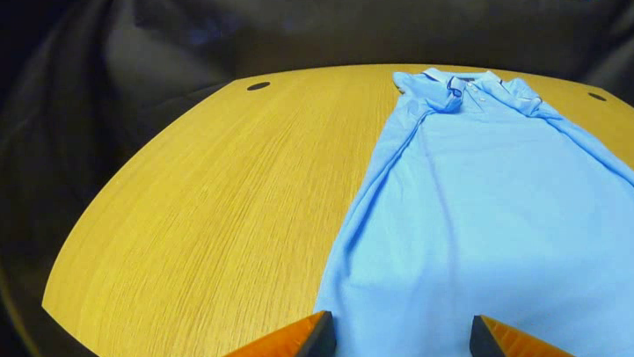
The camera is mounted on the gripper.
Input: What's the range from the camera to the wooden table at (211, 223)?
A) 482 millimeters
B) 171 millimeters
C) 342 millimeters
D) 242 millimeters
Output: D)
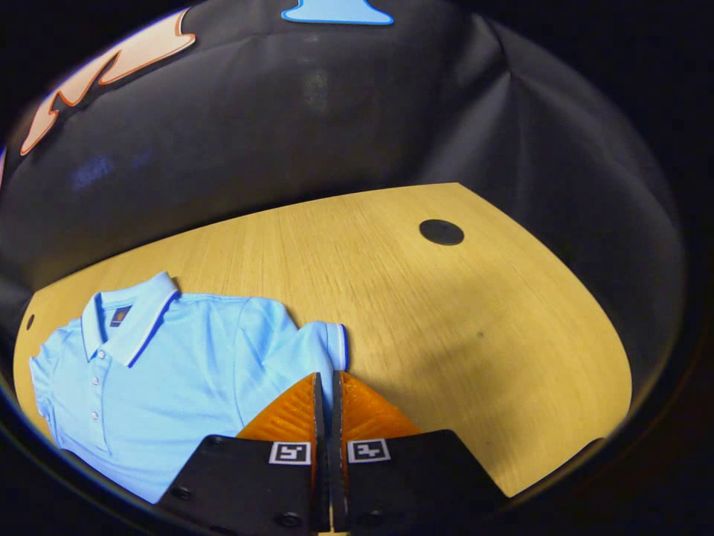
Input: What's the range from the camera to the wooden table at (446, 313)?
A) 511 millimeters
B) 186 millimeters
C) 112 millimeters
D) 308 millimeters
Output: B)
